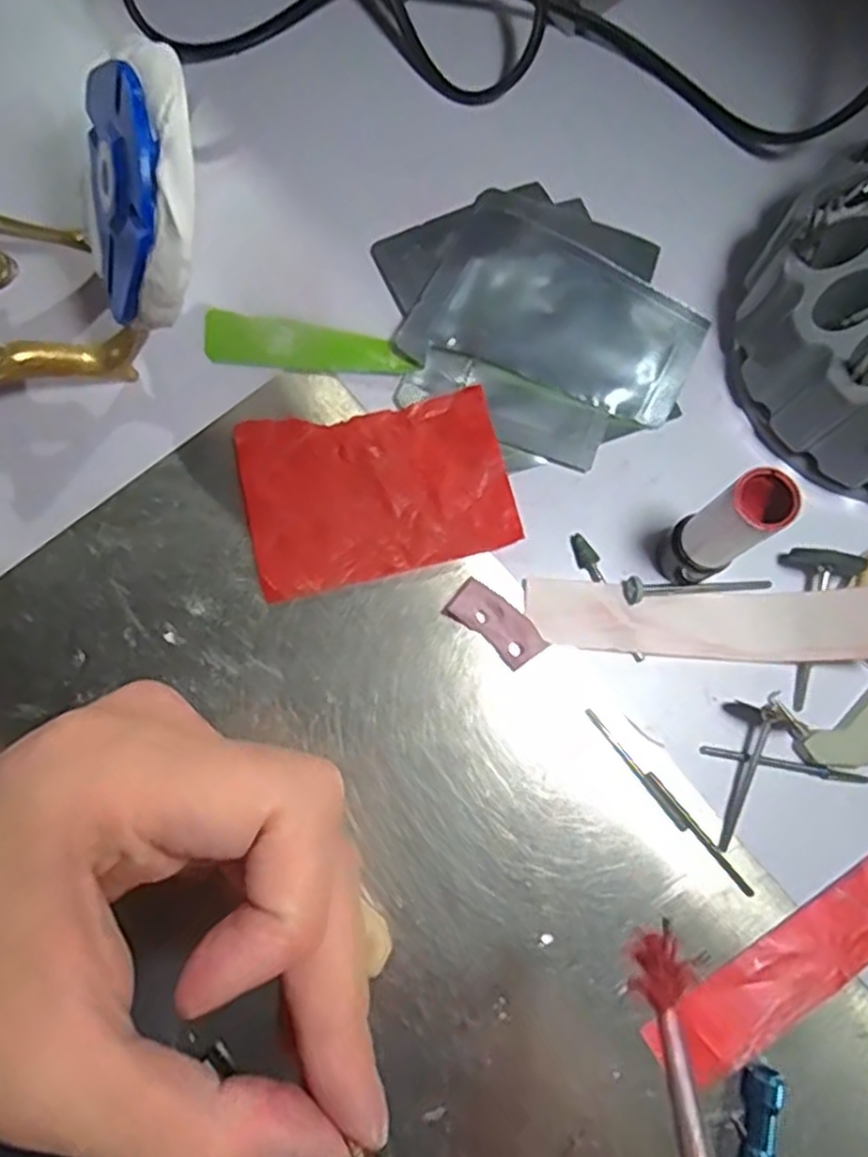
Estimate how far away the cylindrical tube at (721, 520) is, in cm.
20.7
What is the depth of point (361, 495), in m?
0.234
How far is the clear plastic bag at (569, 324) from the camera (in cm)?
24.7
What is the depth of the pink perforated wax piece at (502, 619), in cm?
22.9
